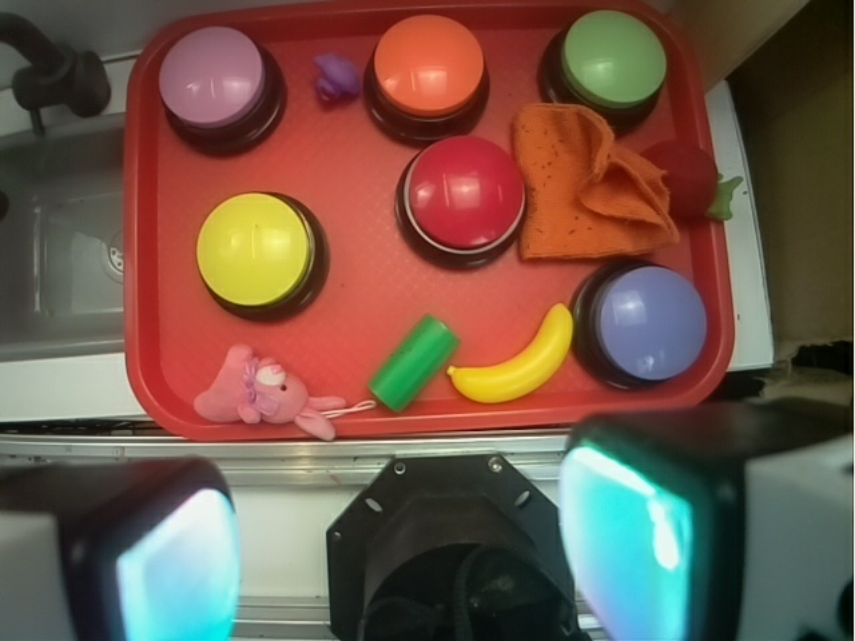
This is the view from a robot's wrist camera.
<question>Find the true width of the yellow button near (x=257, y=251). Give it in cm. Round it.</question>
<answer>7</answer>
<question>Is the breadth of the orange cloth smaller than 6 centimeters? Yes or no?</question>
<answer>no</answer>
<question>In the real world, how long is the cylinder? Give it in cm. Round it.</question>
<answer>6</answer>
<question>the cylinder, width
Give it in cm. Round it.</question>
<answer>3</answer>
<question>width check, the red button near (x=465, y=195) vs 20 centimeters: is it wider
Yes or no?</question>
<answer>no</answer>
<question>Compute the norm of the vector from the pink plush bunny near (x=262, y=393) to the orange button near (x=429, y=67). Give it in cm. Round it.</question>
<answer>23</answer>
